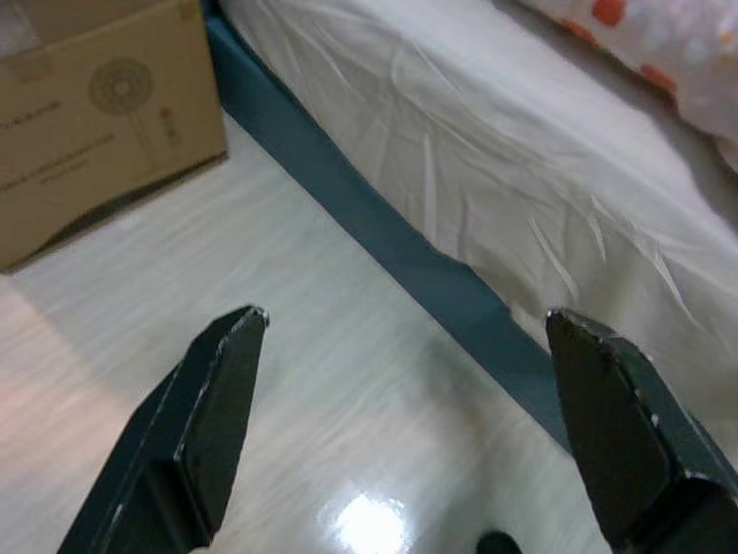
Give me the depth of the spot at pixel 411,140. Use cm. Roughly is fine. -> 56 centimetres
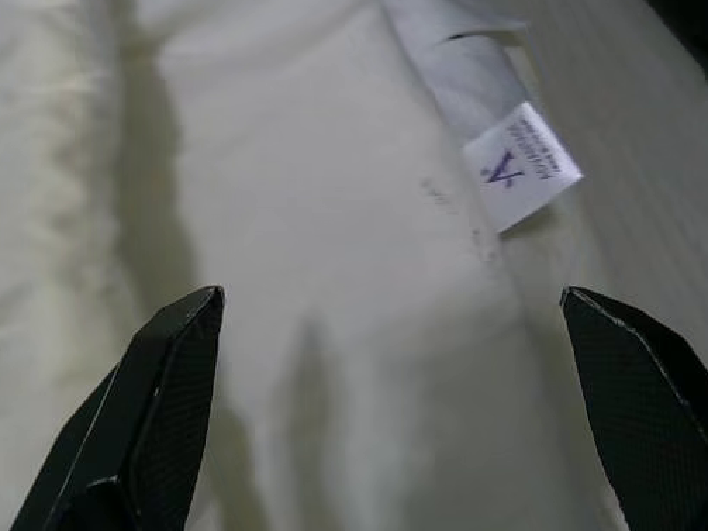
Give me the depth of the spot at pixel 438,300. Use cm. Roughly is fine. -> 20 centimetres
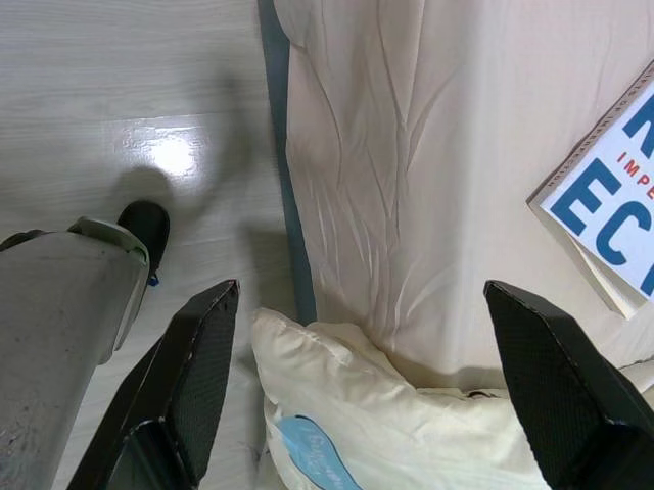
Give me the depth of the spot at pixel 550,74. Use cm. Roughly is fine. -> 22 centimetres
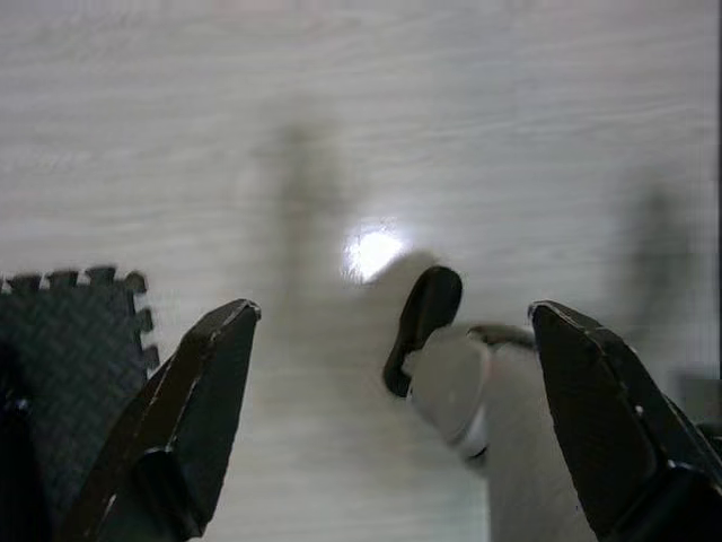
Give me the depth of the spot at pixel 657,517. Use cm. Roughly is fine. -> 7 centimetres
